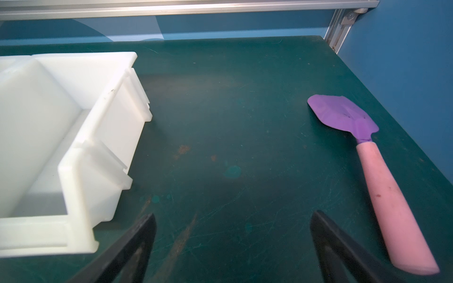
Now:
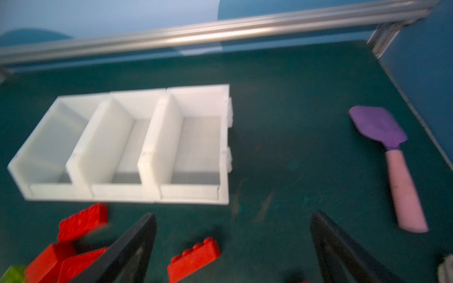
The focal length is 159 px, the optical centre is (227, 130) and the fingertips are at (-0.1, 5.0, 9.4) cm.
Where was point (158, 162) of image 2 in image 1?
out of view
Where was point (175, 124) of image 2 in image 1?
[46, 114]
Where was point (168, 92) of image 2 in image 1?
[32, 58]
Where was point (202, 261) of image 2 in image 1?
out of view
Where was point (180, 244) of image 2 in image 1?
out of view
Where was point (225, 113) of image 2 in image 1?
[113, 85]
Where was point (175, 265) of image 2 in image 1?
out of view
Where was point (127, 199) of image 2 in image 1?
out of view
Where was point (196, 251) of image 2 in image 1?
out of view
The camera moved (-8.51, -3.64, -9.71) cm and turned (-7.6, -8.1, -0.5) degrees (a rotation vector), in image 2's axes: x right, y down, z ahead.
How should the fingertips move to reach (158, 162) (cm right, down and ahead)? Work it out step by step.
Match in image 1: out of view, so can't triangulate
Depth by eye ≈ 25.1 cm
Right of the camera ≈ -10.9 cm
Down from the camera ≈ 4.7 cm
From the fingertips = (right, down, depth) − fingertips = (-10.9, 4.7, 25.1) − (-0.1, 5.0, 9.4) = (-10.8, -0.3, 15.7) cm
Between the fingers? no
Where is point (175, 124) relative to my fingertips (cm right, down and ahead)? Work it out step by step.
Match in image 1: (46, 114)
Lens distortion: small
Without the rotation = (46, 114) rotated by (7.6, 8.1, 0.5) degrees = (88, 95)
Shift in x = 88 − 175 = -87 px
Pixels from centre = 88 − 227 = -139 px
Depth = (focal length × move right − pixels from centre × move ahead) ÷ shift = (159 × (-8.51) − (-139) × (-9.71)) ÷ (-87) = (-1353.09 − 1349.69) ÷ (-87) = -2702.78 ÷ (-87) = 31.1 cm
Right of the camera = (x − centre x) × depth ÷ focal length = (175 − 227) × 31.1 ÷ 159 = -10.2 cm
Down from the camera = (y − centre y) × depth ÷ focal length = (124 − 130) × 31.1 ÷ 159 = -1.2 cm
From the fingertips = (right, down, depth) − fingertips = (-10.2, -1.2, 31.1) − (-0.1, 5.0, 9.4) = (-10.1, -6.2, 21.7) cm
Between the fingers? no
